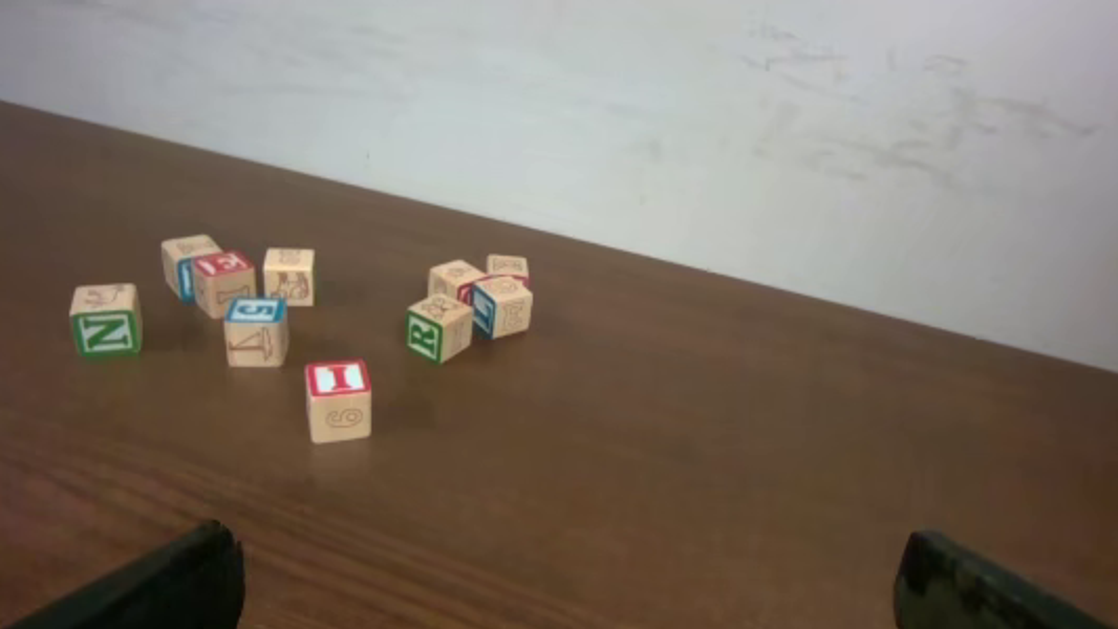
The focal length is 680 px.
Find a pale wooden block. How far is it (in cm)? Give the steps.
Pixel: (336, 378)
Opposite edges: (336, 364), (341, 439)
Span in pixels = sqrt((341 - 336)^2 + (439 - 364)^2) = 75 px
Actual span: about 3.9 cm
Distance from the camera = focal length * actual span / span in pixels = 680 * 3.9 / 75 = 35.4 cm
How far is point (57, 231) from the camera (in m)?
0.49
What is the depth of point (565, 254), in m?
0.60
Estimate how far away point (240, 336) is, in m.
0.38
